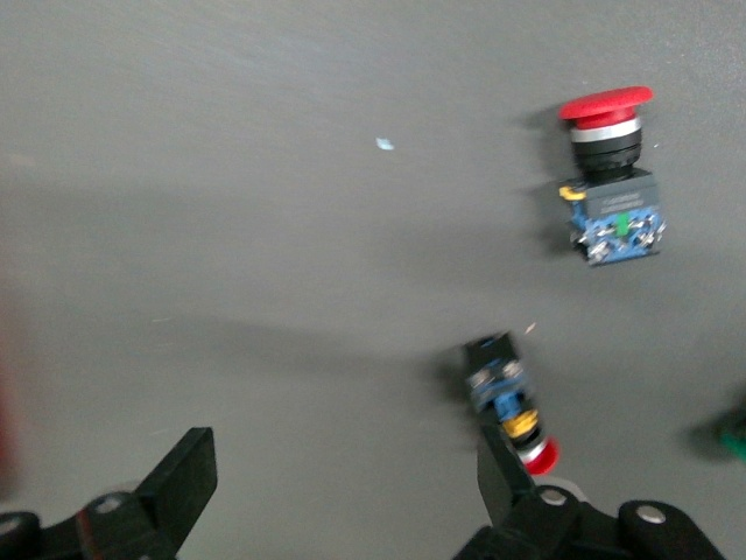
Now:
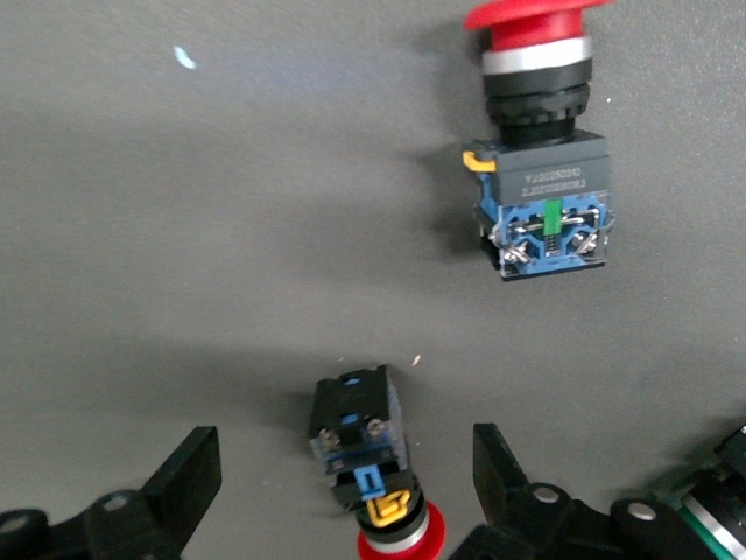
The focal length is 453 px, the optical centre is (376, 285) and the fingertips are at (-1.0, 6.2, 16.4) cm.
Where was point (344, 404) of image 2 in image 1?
[487, 354]
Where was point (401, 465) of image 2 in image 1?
[526, 396]
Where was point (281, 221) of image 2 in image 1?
[435, 239]
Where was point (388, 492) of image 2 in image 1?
[518, 415]
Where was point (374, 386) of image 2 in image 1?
[502, 345]
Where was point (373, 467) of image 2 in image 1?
[507, 397]
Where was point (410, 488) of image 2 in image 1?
[535, 411]
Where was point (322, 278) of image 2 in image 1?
[462, 275]
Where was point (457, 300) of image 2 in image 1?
[558, 284]
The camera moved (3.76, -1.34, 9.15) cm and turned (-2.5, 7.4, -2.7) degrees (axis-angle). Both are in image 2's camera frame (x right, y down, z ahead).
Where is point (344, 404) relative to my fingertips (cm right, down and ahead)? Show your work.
Same point in image 1: (487, 354)
Lens distortion: small
With the camera's turn undone = (487, 354) rotated by (2.5, -7.4, 2.7) degrees = (423, 336)
Parallax in x = 423 − 344 = 79 px
Pixels from centre = 423 − 376 = 47 px
Depth = (focal length × move right − pixels from centre × move ahead) ÷ parallax = (453 × 3.76 − 47 × 9.15) ÷ 79 = (1703.28 − 430.05) ÷ 79 = 1273.23 ÷ 79 = 16.1 cm
Right of the camera = (x − centre x) × depth ÷ focal length = (344 − 376) × 16.1 ÷ 453 = -1.1 cm
Down from the camera = (y − centre y) × depth ÷ focal length = (404 − 285) × 16.1 ÷ 453 = 4.2 cm
Offset = (right, down, depth) − fingertips = (-1.1, 4.2, 16.1) − (-1.0, 6.2, 16.4) = (-0.1, -2.0, -0.3) cm
Between the fingers? no
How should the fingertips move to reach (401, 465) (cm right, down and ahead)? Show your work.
Same point in image 1: (526, 396)
Lens distortion: small
With the camera's turn undone = (526, 396) rotated by (2.5, -7.4, 2.7) degrees = (458, 377)
Parallax in y = 377 − 465 = -88 px
Pixels from centre = 377 − 285 = 92 px
Depth = (focal length × move down − pixels from centre × move ahead) ÷ parallax = (453 × (-1.34) − 92 × 9.15) ÷ (-88) = (-607.02 − 841.8) ÷ (-88) = -1448.82 ÷ (-88) = 16.5 cm
Right of the camera = (x − centre x) × depth ÷ focal length = (401 − 376) × 16.5 ÷ 453 = 0.9 cm
Down from the camera = (y − centre y) × depth ÷ focal length = (465 − 285) × 16.5 ÷ 453 = 6.6 cm
Offset = (right, down, depth) − fingertips = (0.9, 6.6, 16.5) − (-1.0, 6.2, 16.4) = (1.9, 0.4, 0.1) cm
Between the fingers? yes
